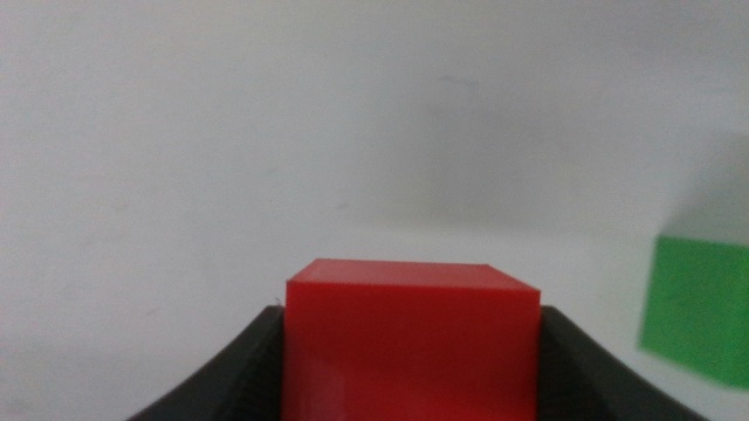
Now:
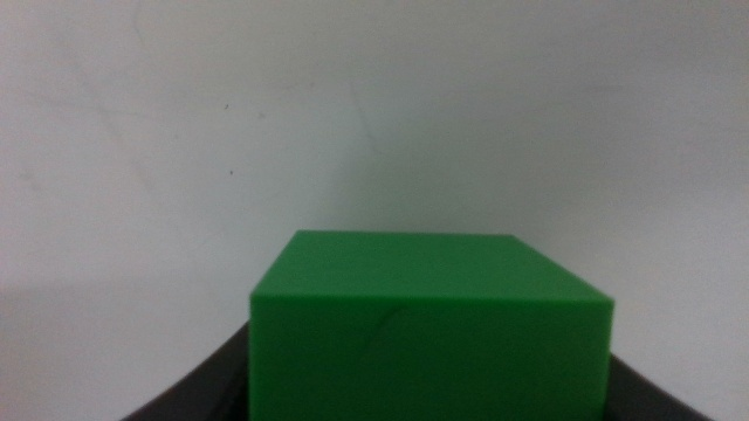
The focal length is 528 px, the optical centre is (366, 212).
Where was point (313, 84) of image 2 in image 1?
[664, 159]
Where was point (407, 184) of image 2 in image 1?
[701, 224]
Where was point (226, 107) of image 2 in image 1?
[618, 162]
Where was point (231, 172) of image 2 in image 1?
[612, 198]
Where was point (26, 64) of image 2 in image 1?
[521, 118]
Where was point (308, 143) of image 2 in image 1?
[655, 190]
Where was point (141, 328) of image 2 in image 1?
[545, 276]
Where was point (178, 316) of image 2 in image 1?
[567, 274]
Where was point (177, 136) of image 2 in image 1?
[589, 172]
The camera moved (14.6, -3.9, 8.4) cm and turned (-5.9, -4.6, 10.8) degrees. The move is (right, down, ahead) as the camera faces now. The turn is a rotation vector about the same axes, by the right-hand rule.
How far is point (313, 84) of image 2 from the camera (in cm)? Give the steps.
Same point in image 1: (664, 159)
Lens distortion: small
With the camera's turn undone = (664, 159) rotated by (5.9, 4.6, -10.8) degrees = (708, 36)
Shift in x = 708 - 313 = 395 px
Pixels from centre = 708 - 366 = 342 px
Depth = (focal length * move right - pixels from centre * move ahead) / shift = (528 * 14.6 - 342 * 8.4) / 395 = (7708.8 - 2872.8) / 395 = 4836 / 395 = 12.2 cm
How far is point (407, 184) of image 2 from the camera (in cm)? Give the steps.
Same point in image 1: (701, 224)
Lens distortion: small
With the camera's turn undone = (701, 224) rotated by (5.9, 4.6, -10.8) degrees = (758, 97)
Shift in x = 758 - 407 = 351 px
Pixels from centre = 758 - 366 = 392 px
Depth = (focal length * move right - pixels from centre * move ahead) / shift = (528 * 14.6 - 392 * 8.4) / 351 = (7708.8 - 3292.8) / 351 = 4416 / 351 = 12.6 cm
